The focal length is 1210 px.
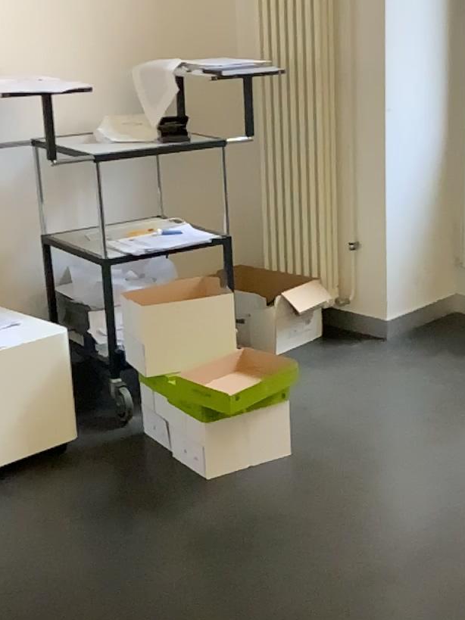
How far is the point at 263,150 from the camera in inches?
189

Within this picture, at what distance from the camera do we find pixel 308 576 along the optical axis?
3.02 metres

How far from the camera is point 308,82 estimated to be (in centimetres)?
470

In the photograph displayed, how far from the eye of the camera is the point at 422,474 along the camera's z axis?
3569 mm

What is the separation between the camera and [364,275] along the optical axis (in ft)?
15.8

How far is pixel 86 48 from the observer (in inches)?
178

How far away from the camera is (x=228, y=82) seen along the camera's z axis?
4.24 meters

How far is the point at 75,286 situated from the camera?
14.9 ft

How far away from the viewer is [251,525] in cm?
332
